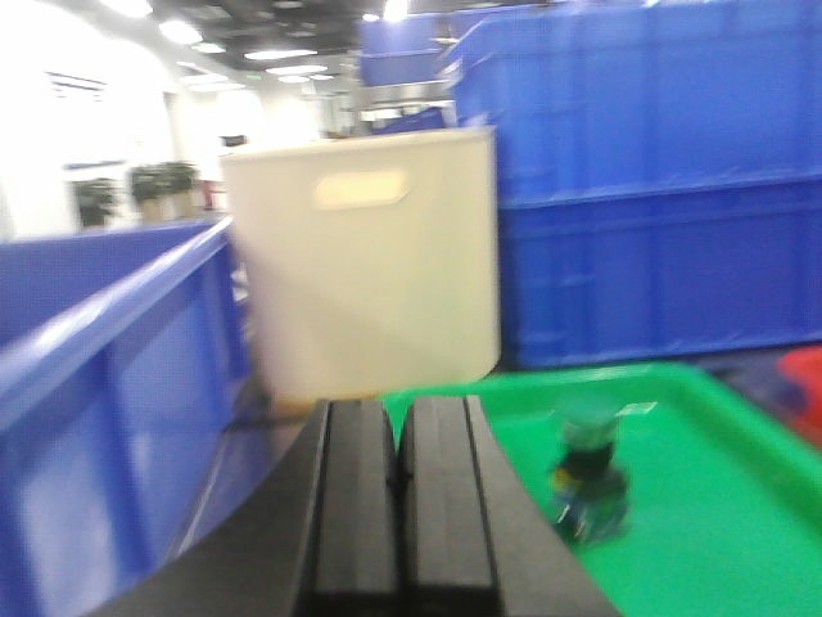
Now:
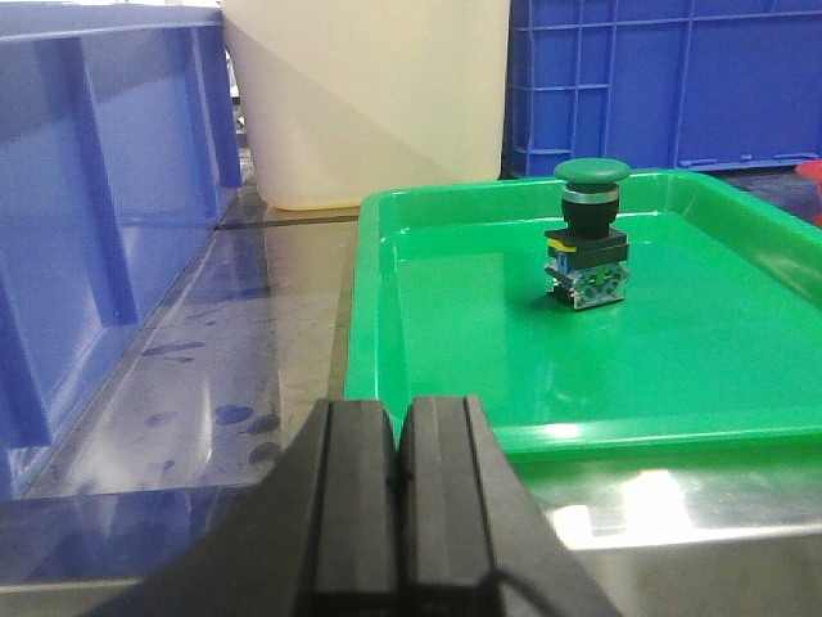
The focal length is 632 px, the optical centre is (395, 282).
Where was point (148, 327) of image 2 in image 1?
hidden
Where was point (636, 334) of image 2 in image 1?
[647, 576]
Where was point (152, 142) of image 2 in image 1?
[172, 376]
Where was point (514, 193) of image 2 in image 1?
[514, 397]
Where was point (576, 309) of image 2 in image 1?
[586, 538]
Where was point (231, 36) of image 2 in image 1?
[243, 251]
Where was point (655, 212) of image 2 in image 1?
[650, 406]
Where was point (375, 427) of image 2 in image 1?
on the gripper
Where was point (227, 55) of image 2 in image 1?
[239, 263]
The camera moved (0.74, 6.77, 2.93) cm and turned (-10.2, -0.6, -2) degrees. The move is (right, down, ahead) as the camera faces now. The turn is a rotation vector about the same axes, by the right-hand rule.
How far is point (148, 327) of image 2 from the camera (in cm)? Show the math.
Same point in image 1: hidden, so can't triangulate
Depth by eye ≈ 36.3 cm
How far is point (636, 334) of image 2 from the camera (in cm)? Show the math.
Same point in image 1: (647, 576)
Lens distortion: small
With the camera's turn undone = (647, 576) rotated by (10.2, 0.6, 2) degrees = (630, 457)
Parallax in y = 457 - 334 = 123 px
Pixels from centre = 457 - 282 = 175 px
Depth = (focal length * move down - pixels from centre * move ahead) / parallax = (632 * 6.77 - 175 * 2.93) / 123 = (4278.64 - 512.75) / 123 = 3765.89 / 123 = 30.6 cm
